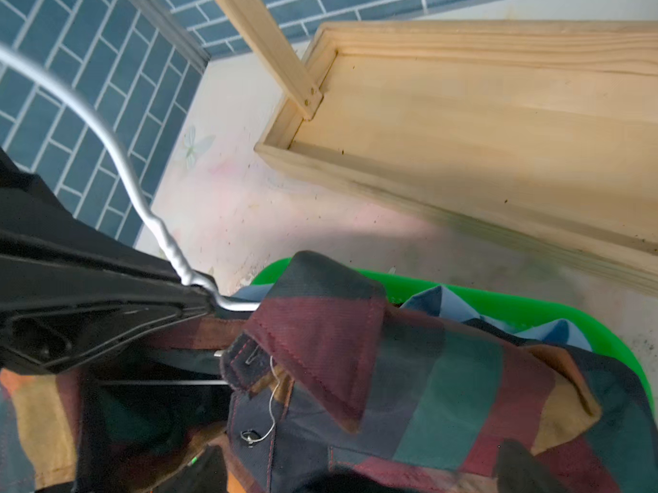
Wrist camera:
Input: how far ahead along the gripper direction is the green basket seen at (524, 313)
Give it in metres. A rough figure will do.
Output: 0.16
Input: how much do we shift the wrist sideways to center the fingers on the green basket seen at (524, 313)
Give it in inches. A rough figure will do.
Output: right: 5
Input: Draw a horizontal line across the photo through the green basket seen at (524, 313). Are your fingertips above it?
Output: no
